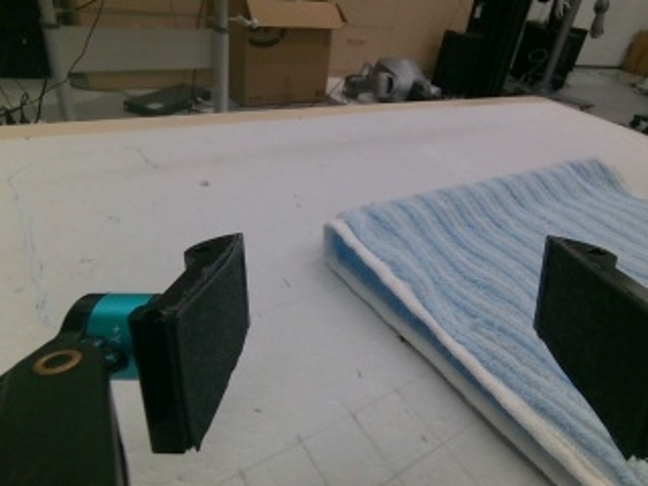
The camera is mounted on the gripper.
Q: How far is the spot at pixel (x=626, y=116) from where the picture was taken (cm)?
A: 315.3
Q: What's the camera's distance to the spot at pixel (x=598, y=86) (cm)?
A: 378.2
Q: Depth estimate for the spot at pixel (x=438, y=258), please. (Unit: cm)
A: 22.8
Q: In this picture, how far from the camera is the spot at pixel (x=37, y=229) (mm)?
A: 212
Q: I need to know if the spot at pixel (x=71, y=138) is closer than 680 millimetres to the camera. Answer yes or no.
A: yes
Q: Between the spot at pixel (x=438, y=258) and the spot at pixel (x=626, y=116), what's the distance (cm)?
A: 379.5
